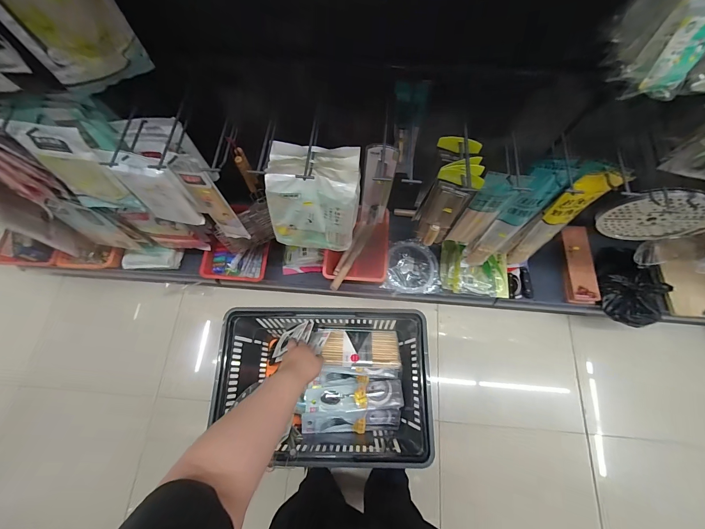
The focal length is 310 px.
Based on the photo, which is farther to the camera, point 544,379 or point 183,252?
point 544,379

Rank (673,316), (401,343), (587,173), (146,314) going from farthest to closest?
(146,314) > (673,316) > (401,343) > (587,173)

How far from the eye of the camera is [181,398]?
1429 millimetres

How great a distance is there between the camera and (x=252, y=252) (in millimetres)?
1286

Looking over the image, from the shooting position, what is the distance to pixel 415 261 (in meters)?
1.307

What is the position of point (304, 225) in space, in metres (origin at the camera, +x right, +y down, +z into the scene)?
(-0.132, -0.107, 0.847)

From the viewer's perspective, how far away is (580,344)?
54.43 inches

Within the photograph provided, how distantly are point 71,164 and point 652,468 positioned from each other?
2.282 m

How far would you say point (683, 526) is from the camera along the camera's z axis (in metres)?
1.192

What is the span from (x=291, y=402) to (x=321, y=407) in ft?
0.982

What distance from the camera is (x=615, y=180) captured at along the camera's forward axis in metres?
0.650

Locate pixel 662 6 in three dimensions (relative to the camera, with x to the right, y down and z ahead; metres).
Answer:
(0.421, -0.351, 0.419)

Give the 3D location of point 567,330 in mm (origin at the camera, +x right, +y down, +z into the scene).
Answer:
(972, 299, 1392)

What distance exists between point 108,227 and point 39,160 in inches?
13.00

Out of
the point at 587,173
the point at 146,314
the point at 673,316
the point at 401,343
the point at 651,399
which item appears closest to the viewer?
the point at 587,173

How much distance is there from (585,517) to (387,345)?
112.3 cm

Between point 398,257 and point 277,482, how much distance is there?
3.222ft

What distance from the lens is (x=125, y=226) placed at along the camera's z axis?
1019 millimetres

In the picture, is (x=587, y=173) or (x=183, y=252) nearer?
(x=587, y=173)

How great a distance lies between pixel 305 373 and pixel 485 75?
924mm

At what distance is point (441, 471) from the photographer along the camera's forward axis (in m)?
1.182

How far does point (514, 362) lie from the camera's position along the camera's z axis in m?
1.571

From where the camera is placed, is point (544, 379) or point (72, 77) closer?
point (72, 77)
